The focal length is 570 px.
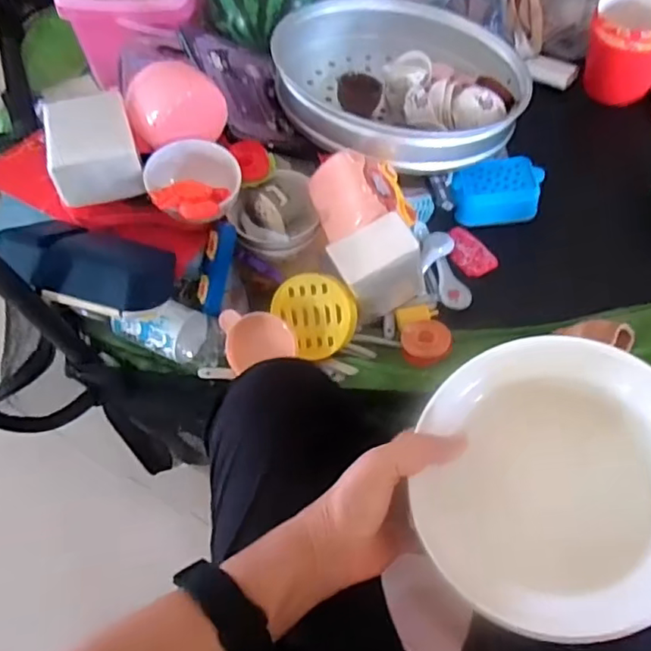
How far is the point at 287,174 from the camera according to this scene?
715 millimetres

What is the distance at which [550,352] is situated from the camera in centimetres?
37.7

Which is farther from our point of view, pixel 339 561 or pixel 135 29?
pixel 135 29

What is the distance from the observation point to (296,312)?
68.4 cm

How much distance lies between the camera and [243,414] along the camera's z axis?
1.636 ft

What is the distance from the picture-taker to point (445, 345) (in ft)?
2.21

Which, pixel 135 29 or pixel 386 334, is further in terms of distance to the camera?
pixel 135 29

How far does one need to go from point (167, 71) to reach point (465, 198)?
1.361ft

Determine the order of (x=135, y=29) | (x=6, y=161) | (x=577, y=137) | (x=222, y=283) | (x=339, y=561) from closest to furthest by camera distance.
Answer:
(x=339, y=561)
(x=222, y=283)
(x=6, y=161)
(x=135, y=29)
(x=577, y=137)

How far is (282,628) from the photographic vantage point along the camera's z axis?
1.125ft

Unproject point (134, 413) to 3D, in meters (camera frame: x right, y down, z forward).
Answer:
(-0.240, 0.113, 0.742)

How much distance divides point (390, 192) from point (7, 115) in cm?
70.0

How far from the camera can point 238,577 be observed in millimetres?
341

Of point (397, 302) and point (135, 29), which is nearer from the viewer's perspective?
point (397, 302)

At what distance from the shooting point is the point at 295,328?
0.68m

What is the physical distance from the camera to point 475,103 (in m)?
0.77

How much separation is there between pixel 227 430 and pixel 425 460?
7.74 inches

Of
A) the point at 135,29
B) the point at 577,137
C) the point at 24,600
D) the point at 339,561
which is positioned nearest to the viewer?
the point at 339,561

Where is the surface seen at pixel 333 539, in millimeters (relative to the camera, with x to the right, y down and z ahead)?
(6, 135, 357)

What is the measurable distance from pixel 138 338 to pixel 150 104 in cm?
27.3

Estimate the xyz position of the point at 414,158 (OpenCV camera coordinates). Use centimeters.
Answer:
(11.6, -21.4, 74.4)

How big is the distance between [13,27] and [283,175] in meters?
0.71

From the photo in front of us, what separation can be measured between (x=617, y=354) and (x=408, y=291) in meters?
0.42
